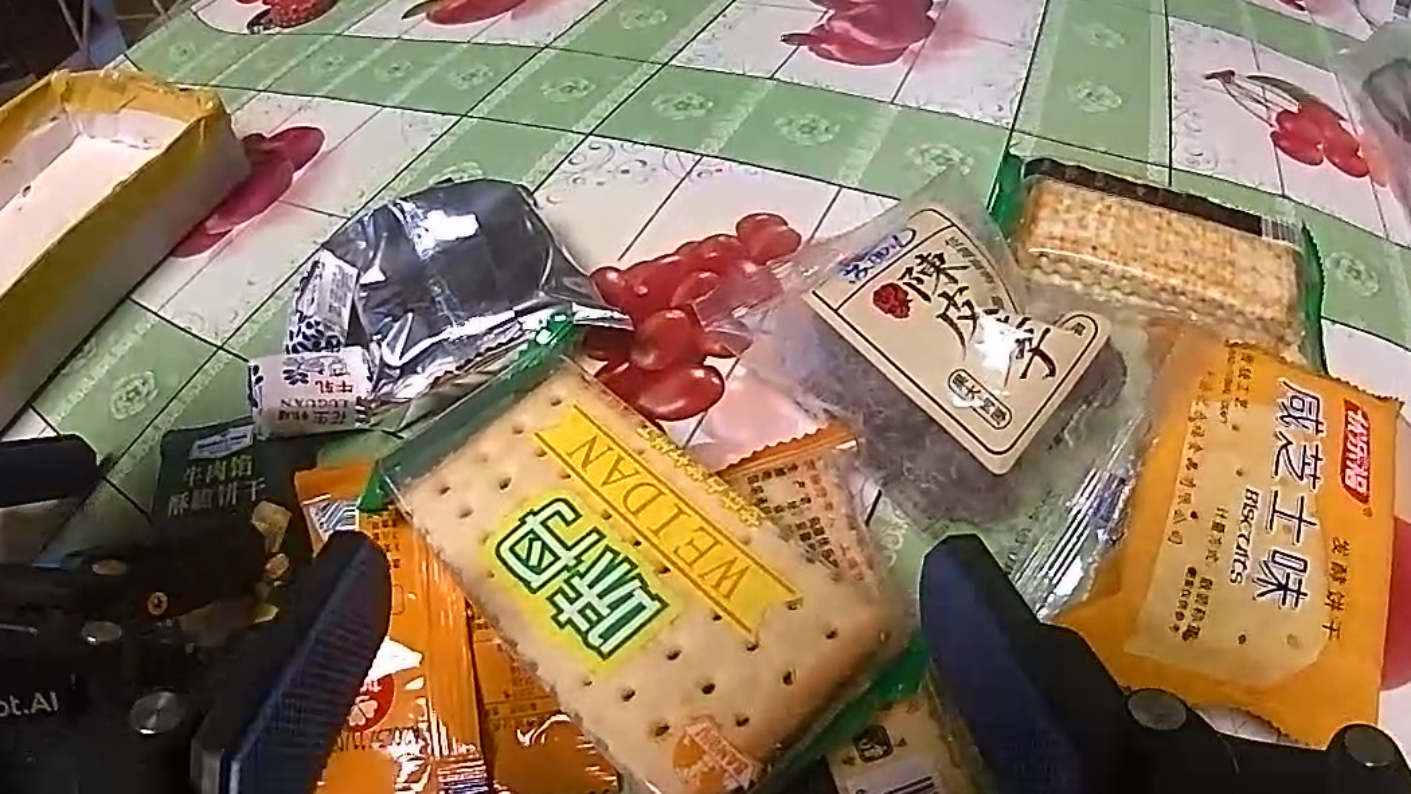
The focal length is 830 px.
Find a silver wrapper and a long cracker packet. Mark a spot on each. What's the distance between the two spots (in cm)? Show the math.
Silver wrapper: at (461, 273), depth: about 21.4 cm
Long cracker packet: at (409, 751), depth: about 14.1 cm
Offset in the image plane: about 9.7 cm
Depth offset = 21.4 - 14.1 = 7.3 cm
Distance = sqrt(offset in the image plane^2 + depth offset^2) = sqrt(9.7^2 + 7.3^2) = 12.1 cm
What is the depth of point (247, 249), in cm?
28.0
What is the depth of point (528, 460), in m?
0.150
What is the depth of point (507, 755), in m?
0.142
